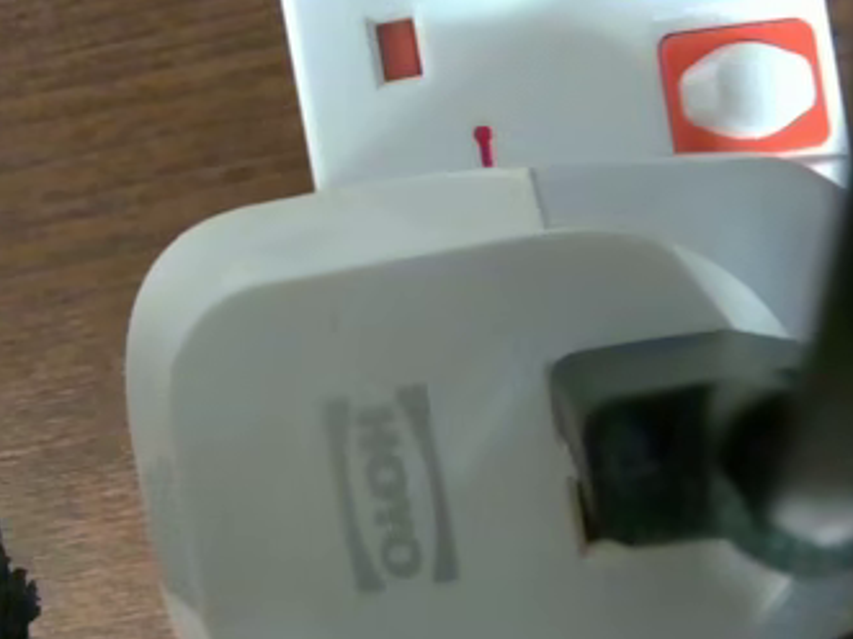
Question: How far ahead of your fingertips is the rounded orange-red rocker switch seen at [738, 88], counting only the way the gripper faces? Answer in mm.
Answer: Moving straight along its axis, the tool tip reaches the level of the rounded orange-red rocker switch seen at [738, 88] after 33mm.

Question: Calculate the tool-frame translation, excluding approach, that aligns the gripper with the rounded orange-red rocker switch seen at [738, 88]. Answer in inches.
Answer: To line the gripper up with the rounded orange-red rocker switch seen at [738, 88] in its own frame, it should move 1.6in right and 1.8in up.

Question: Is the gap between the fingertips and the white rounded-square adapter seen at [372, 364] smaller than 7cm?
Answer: yep

